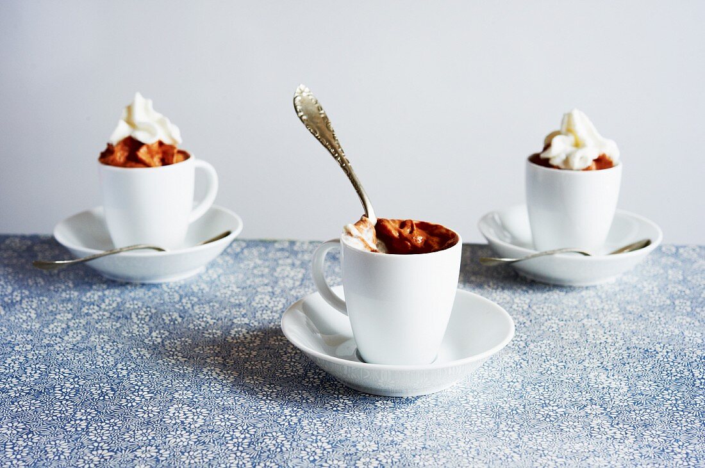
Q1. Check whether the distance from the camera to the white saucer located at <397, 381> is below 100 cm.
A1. Yes.

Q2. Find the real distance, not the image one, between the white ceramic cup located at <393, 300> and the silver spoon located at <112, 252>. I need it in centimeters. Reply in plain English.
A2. Best guess: 22.1 cm.

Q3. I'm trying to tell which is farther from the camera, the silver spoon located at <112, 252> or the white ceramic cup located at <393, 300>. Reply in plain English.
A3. The silver spoon sits farther back.

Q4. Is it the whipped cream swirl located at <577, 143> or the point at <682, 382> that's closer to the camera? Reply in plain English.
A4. The point at <682, 382> sits closer.

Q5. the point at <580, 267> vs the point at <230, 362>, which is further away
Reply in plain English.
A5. the point at <580, 267>

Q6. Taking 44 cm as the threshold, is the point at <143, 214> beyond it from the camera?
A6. Yes.

